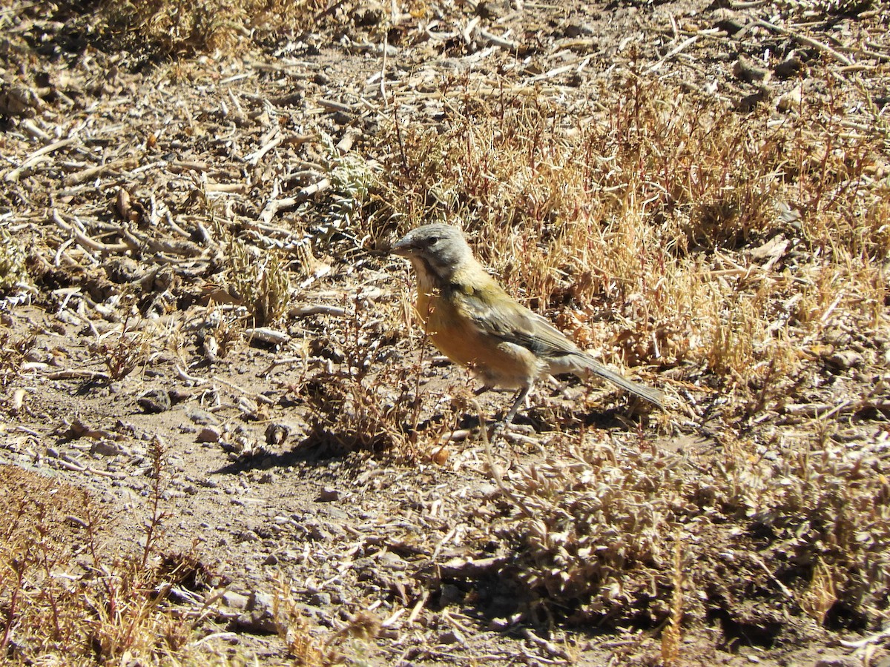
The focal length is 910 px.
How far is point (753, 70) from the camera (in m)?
8.484
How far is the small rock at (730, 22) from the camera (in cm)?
924.2
